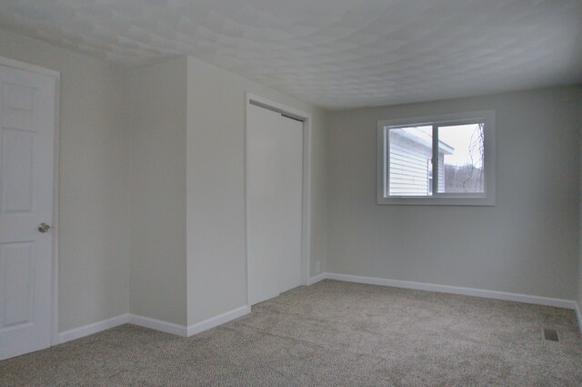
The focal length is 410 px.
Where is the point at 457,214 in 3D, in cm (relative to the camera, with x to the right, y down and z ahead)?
(191, 24, 463)

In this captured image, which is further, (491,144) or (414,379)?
(491,144)

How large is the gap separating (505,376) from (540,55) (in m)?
2.43

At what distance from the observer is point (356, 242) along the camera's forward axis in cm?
528

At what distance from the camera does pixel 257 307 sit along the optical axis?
13.4ft

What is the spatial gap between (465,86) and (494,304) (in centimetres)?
227

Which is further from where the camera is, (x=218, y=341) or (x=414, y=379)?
(x=218, y=341)

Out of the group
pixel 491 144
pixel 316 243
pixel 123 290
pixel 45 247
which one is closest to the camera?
pixel 45 247

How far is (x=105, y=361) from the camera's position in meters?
2.77

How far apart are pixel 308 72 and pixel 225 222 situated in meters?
1.57

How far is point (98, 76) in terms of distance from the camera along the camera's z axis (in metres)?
3.41

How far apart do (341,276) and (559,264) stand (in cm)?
244

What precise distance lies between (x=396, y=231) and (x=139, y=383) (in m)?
3.46

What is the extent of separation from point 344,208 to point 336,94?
1.57 m

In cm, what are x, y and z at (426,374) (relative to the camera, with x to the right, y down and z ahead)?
(86, 115, 257)

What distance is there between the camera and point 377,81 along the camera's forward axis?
4012 millimetres

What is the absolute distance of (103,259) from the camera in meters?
3.45

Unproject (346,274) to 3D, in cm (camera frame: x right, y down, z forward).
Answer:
(74, 107, 535)

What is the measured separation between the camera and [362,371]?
2.61 metres

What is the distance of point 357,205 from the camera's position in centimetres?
527

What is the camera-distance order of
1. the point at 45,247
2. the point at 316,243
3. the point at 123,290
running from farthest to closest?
the point at 316,243 → the point at 123,290 → the point at 45,247

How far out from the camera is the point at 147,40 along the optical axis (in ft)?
9.75

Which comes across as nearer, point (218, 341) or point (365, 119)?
point (218, 341)
